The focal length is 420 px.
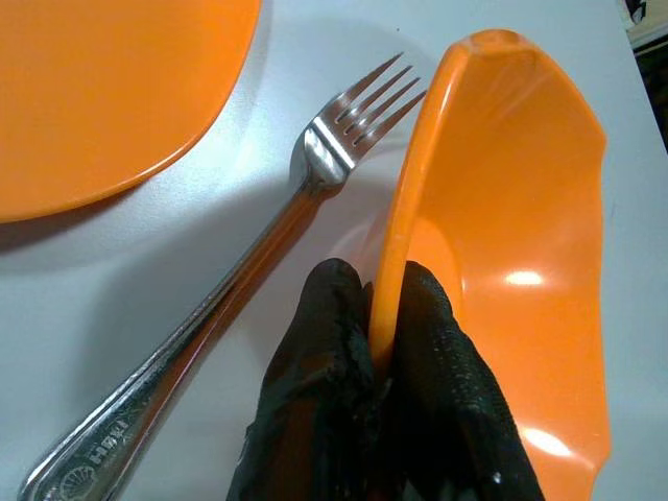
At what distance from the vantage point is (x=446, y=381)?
61mm

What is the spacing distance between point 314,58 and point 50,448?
149 mm

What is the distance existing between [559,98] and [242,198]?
0.374ft

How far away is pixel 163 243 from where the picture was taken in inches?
5.03

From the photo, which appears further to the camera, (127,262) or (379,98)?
(379,98)

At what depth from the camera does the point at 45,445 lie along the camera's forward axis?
4.06 inches

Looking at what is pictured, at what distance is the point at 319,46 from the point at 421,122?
0.11m

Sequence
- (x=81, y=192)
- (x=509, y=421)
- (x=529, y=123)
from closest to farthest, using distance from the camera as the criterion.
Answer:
(x=509, y=421) < (x=81, y=192) < (x=529, y=123)

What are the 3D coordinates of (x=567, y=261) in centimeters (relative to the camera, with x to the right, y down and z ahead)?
(10.6, 0.6, 18.9)

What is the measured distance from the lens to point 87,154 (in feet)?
0.36

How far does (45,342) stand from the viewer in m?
0.11

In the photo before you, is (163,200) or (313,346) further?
(163,200)

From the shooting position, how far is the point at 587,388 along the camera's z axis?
0.601ft

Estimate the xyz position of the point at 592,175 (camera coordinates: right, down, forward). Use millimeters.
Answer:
(108, -30, 175)

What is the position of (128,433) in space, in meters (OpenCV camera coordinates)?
(-0.054, 0.049, 0.111)

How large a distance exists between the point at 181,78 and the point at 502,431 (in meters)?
0.13

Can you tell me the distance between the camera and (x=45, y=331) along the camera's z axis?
0.11m

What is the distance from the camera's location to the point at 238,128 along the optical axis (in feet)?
0.48

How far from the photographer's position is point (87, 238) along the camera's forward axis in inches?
4.59

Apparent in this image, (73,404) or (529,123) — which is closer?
(73,404)

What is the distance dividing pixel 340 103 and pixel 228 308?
0.08 metres

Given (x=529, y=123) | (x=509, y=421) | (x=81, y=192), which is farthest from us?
(x=529, y=123)

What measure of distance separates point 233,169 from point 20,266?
0.07 m
